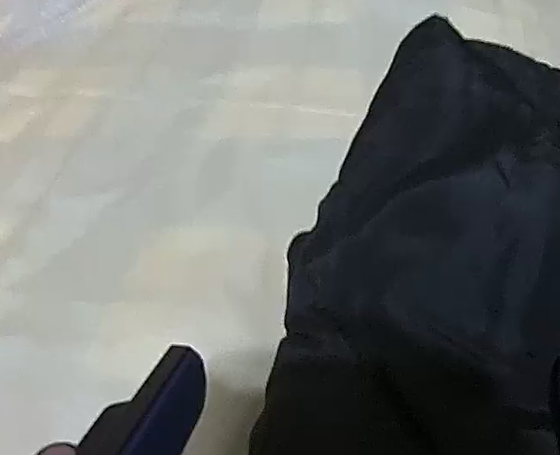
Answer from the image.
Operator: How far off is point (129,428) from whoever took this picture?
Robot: 8.5 cm
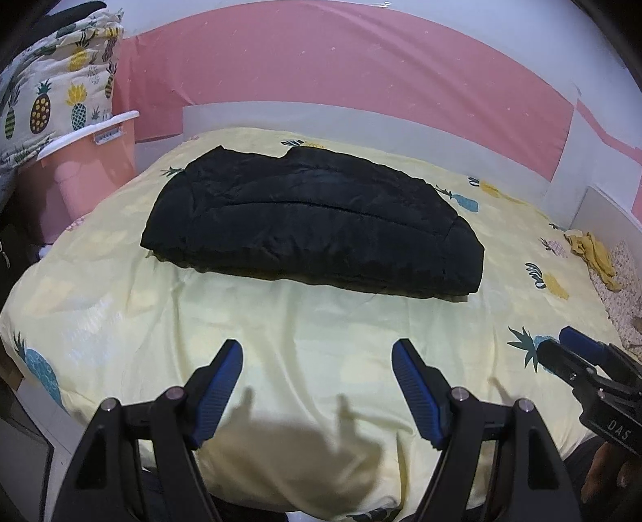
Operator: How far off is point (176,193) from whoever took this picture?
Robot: 34.7 cm
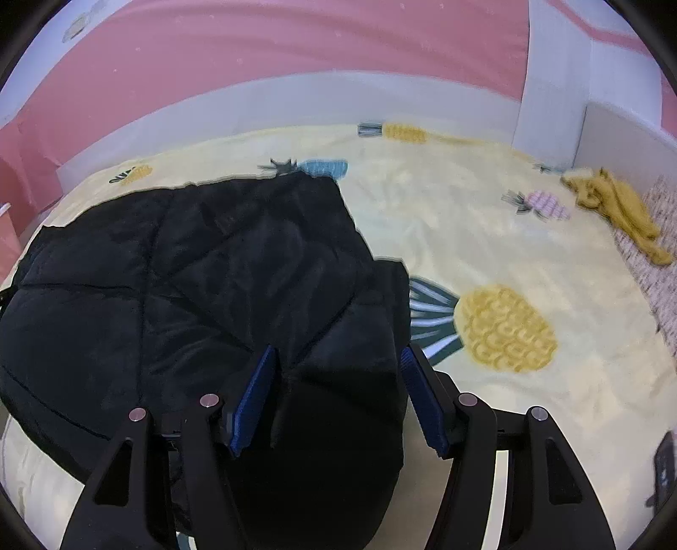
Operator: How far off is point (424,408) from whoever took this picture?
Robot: 7.9 cm
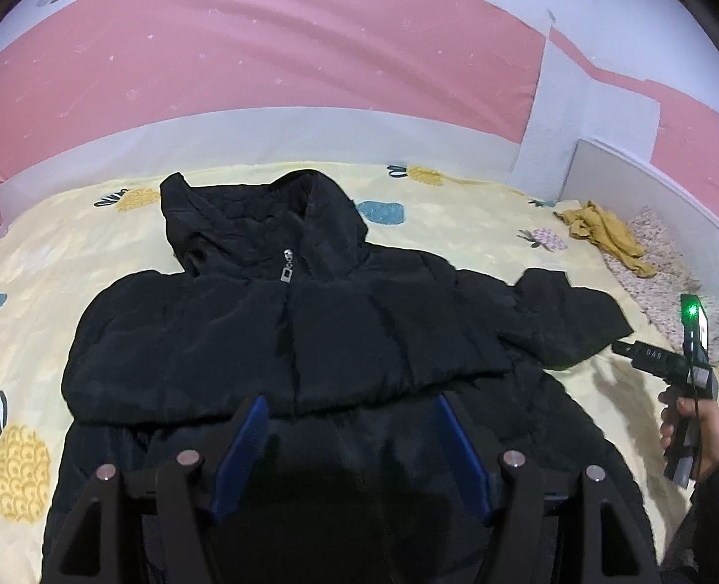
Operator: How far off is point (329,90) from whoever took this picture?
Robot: 61.3 cm
